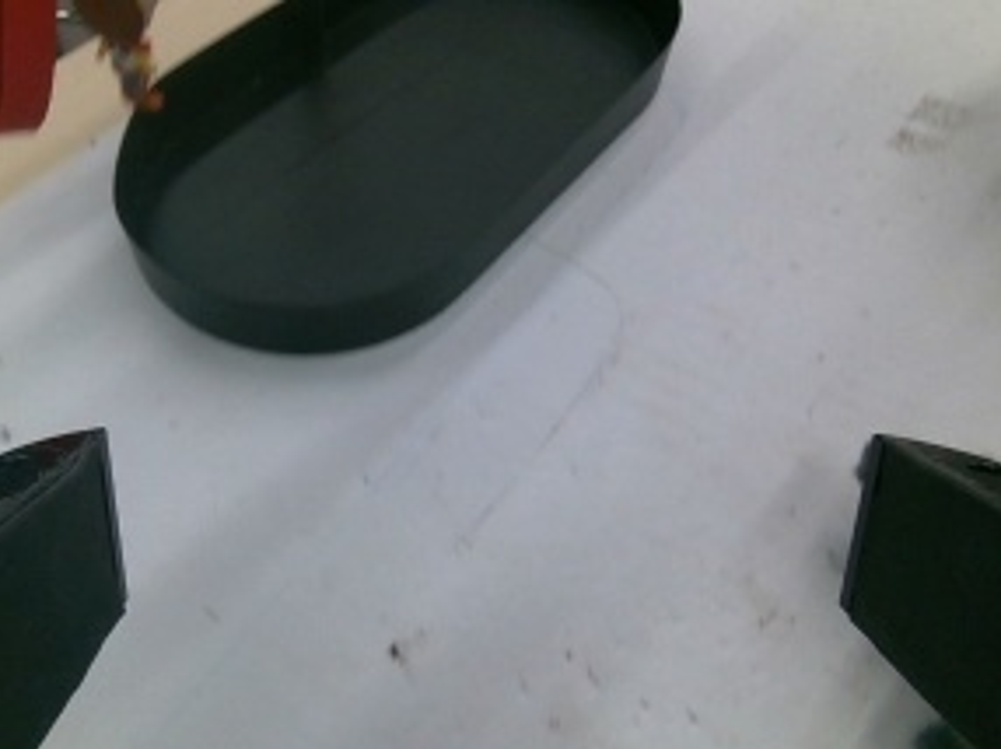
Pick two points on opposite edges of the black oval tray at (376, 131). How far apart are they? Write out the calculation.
Physical size ≈ 18.3 cm
Opposite edges: (117, 176), (572, 176)
Size in pixels = 572 - 117 = 455 px
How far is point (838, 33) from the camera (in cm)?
39.7
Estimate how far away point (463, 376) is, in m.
0.281
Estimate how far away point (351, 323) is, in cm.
27.1
